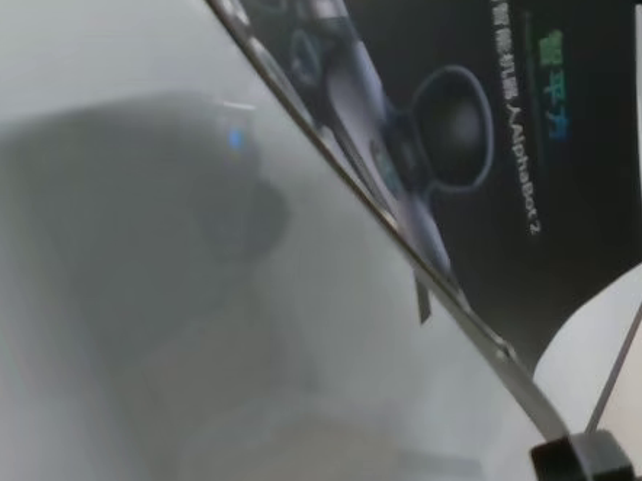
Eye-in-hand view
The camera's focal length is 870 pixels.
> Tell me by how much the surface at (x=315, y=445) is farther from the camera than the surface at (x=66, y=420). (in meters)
0.110 metres
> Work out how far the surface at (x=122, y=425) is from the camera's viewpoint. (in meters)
0.253 metres
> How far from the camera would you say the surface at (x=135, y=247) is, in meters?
0.262 metres
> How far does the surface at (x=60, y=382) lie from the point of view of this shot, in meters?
0.234 metres
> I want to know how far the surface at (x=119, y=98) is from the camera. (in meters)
0.259 metres
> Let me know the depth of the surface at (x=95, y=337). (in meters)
0.246 metres
